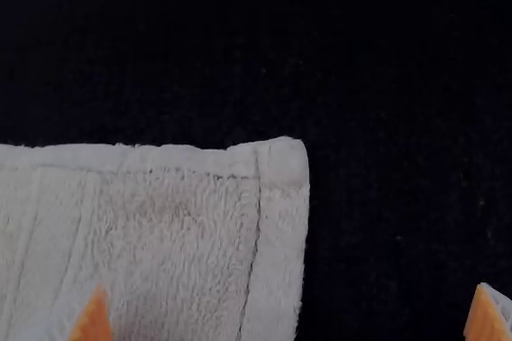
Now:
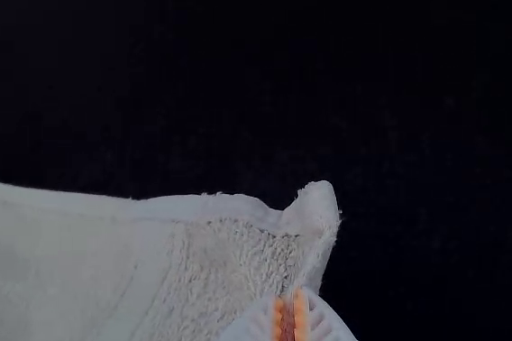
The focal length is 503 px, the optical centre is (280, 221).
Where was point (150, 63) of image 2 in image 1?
out of view
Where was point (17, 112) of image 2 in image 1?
out of view
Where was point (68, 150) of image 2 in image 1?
out of view
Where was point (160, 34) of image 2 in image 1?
out of view
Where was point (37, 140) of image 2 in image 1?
out of view
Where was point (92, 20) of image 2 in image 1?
out of view
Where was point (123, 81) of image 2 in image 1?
out of view
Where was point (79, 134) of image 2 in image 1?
out of view
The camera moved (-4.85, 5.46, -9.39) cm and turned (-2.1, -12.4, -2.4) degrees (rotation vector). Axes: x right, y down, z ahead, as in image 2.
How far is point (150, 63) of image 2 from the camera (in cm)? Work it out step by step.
In image 1: out of view, so can't triangulate
Depth ≈ 29.4 cm
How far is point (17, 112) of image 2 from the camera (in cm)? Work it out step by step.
In image 1: out of view, so can't triangulate
Depth ≈ 33.1 cm
